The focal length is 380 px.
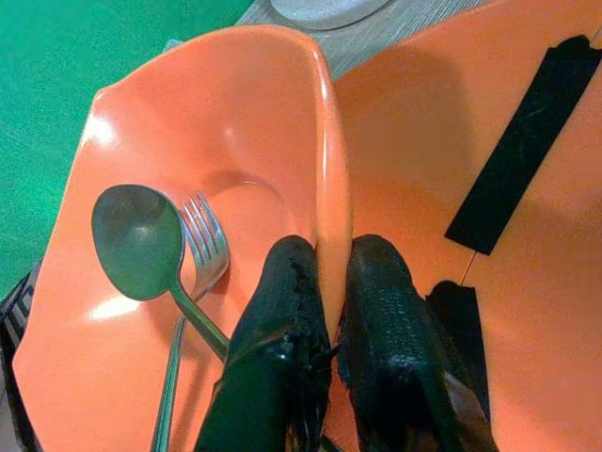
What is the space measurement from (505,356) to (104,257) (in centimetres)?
16.0

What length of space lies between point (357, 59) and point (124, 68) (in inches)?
6.80

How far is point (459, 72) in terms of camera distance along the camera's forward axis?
0.175 metres

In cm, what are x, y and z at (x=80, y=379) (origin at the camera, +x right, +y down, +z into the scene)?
(-10.6, 7.5, 18.2)

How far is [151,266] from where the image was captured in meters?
0.157

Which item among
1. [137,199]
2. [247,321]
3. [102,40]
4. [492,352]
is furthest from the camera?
[102,40]

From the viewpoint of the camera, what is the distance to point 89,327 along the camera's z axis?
195mm

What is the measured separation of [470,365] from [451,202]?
0.063m

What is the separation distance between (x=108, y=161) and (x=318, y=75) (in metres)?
0.150

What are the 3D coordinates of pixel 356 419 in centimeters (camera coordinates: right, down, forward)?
(1.0, 3.5, 6.8)

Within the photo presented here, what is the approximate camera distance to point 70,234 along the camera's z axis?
0.203m

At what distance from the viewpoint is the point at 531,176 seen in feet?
0.480

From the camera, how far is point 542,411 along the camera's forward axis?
12.0 cm

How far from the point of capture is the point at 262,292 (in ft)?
0.234

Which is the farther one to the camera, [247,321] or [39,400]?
[39,400]

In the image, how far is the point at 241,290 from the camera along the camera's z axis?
0.575 ft

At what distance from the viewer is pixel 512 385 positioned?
126 millimetres

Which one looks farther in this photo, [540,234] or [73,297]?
[73,297]

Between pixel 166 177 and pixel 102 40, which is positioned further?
pixel 102 40

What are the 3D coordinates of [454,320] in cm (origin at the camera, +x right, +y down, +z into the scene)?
(5.7, 3.7, 14.2)

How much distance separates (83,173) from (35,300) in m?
0.070

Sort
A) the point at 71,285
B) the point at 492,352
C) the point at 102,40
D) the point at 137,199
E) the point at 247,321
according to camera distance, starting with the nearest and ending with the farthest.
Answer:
the point at 247,321
the point at 492,352
the point at 137,199
the point at 71,285
the point at 102,40

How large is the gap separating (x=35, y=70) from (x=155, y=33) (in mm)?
83
